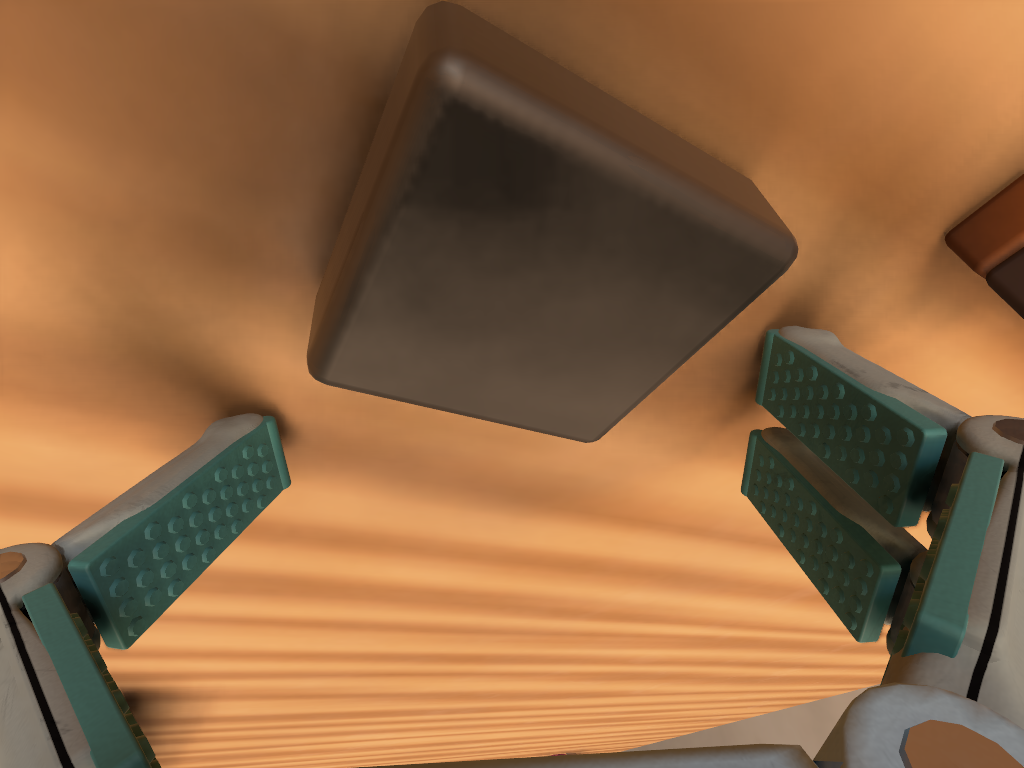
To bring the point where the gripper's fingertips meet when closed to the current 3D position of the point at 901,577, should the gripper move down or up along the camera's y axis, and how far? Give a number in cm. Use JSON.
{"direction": "down", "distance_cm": 2.4}

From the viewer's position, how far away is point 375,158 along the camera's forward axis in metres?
0.068

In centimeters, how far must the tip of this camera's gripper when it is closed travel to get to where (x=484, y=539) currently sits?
7.8

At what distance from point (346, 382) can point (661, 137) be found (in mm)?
59

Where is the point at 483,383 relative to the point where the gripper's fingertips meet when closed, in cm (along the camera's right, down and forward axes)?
(-0.3, -1.1, -4.0)

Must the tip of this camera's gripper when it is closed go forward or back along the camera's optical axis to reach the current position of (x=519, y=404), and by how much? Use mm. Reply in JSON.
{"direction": "back", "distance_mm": 34}

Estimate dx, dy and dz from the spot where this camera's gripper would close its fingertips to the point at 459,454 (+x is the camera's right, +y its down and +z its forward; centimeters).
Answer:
(-1.3, 0.9, 1.7)

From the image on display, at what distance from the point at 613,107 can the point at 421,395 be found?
0.052 metres

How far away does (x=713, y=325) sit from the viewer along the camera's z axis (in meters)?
0.086

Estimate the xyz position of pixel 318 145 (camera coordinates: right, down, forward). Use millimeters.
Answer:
(-28, -35, 78)

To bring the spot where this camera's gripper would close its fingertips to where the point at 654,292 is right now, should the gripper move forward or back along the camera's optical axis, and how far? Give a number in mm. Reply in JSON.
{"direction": "back", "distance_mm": 51}

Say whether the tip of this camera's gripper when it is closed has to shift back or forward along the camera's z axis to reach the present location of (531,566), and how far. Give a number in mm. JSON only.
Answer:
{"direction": "forward", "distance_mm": 89}

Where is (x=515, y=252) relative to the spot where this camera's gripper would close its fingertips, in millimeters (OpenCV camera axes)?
(2, -28, -60)

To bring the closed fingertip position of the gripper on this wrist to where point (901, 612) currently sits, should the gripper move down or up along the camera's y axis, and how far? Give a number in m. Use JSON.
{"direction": "down", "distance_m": 0.028}

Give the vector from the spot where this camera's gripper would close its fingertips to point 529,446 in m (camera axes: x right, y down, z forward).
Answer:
(0.006, 0.007, 0.018)

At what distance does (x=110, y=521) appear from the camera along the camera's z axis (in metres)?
0.087

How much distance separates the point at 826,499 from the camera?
106mm

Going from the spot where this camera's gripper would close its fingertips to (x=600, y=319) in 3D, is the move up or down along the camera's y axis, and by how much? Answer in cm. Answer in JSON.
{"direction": "up", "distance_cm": 2.0}

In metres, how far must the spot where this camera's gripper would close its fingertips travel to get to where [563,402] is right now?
0.035

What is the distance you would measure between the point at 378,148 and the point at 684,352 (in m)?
0.057
